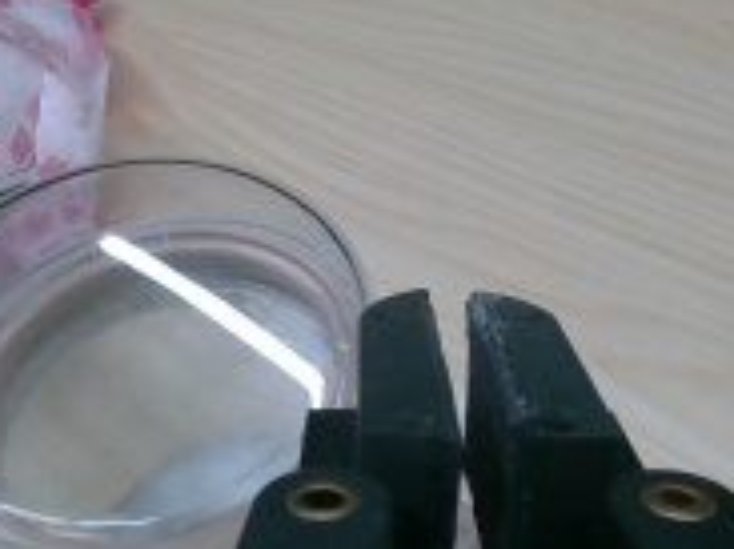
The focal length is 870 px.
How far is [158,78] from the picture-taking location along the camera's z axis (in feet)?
1.223

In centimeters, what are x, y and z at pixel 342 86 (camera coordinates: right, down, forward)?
(-1.0, -7.6, 35.7)

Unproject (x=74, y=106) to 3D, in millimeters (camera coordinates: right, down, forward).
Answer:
(-94, -54, 283)

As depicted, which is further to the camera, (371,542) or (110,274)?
(110,274)

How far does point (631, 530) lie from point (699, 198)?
25.2 centimetres

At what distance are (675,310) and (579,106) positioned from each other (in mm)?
106

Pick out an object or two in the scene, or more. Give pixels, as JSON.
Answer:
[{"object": "cup", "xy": [118, 378]}]

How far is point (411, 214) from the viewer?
0.302 m

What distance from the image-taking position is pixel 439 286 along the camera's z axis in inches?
10.95

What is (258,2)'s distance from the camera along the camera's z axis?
409mm

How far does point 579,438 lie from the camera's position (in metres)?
0.075

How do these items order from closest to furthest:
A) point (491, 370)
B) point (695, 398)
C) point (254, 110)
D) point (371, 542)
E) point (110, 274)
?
point (371, 542) < point (491, 370) < point (110, 274) < point (695, 398) < point (254, 110)

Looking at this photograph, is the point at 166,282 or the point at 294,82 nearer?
the point at 166,282

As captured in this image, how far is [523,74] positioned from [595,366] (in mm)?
148

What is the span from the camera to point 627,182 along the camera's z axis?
0.305m

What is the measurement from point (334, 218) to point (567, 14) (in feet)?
0.513

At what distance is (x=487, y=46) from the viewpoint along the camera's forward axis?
14.50 inches

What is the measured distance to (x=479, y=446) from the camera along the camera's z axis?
92 mm
